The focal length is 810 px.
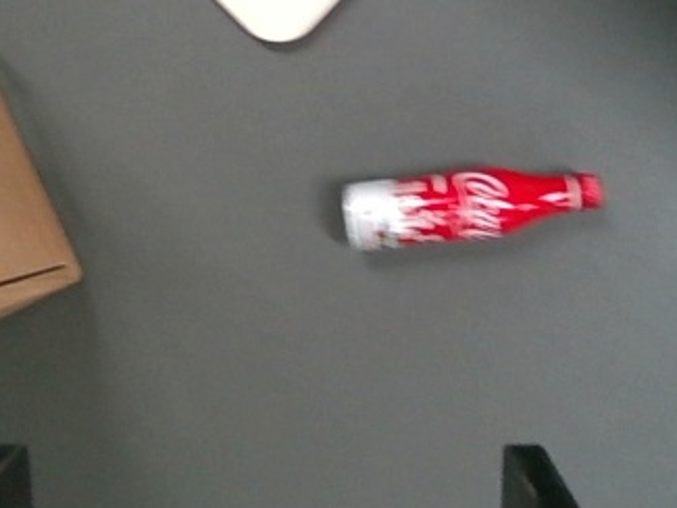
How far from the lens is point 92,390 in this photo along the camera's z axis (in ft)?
2.220

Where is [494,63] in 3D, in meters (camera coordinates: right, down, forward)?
(0.120, -0.148, 0.615)

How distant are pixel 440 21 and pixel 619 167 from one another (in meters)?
0.177

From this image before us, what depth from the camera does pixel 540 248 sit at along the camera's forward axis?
632 mm

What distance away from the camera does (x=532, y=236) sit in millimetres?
631

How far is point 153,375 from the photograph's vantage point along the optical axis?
67.1 cm

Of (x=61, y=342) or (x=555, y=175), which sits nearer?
(x=555, y=175)

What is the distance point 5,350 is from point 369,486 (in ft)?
1.067

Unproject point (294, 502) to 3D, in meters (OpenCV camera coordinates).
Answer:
(-0.037, 0.203, 0.677)

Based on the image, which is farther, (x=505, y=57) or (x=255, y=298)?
(x=255, y=298)

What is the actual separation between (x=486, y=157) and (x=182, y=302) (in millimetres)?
271

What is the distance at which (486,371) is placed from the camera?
649 millimetres

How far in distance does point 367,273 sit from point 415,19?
8.00 inches

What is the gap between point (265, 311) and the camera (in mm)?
656

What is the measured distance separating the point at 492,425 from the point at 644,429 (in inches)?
4.59

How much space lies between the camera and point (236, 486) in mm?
679

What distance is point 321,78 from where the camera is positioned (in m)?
0.626

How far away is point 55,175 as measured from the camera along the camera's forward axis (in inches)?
25.75

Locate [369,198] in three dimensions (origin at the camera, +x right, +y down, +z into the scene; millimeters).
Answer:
(23, -42, 606)

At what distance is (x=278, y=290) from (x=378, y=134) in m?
0.149

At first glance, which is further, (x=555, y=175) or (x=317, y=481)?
(x=317, y=481)
